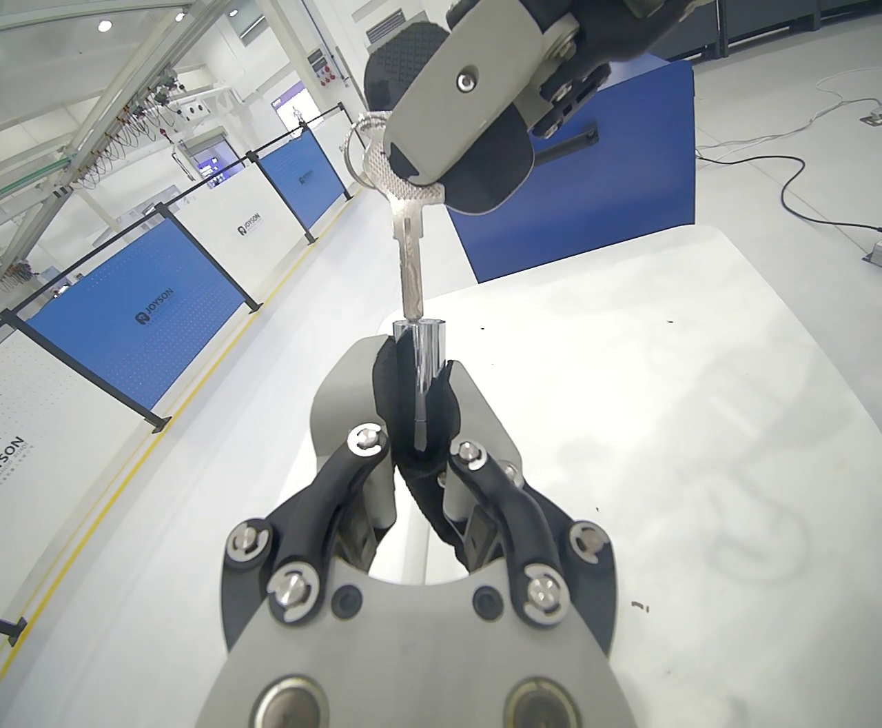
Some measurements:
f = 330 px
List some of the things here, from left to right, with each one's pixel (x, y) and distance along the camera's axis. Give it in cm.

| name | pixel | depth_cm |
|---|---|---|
| blue barrier panel | [137, 320] | 247.0 |
| white barrier panel | [242, 221] | 347.7 |
| blue barrier panel | [300, 170] | 431.4 |
| white barrier panel | [331, 134] | 485.3 |
| blue barrier panel | [639, 178] | 51.2 |

